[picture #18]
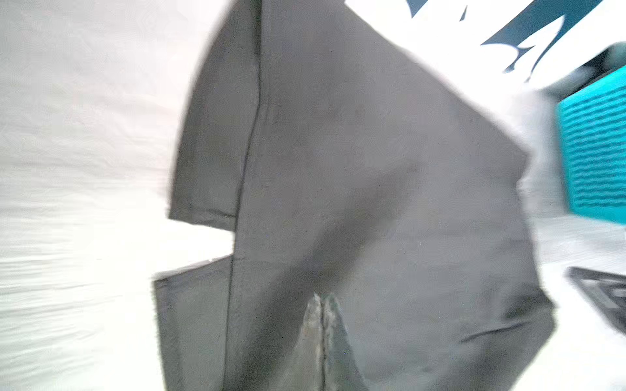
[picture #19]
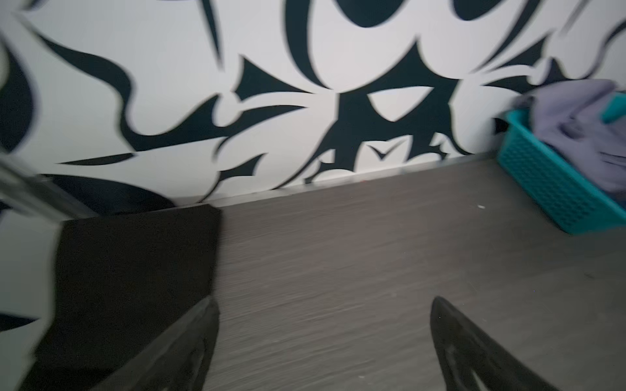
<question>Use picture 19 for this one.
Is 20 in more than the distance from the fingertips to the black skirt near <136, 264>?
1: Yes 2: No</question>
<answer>1</answer>
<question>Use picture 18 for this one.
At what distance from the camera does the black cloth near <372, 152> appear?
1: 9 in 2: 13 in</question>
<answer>1</answer>
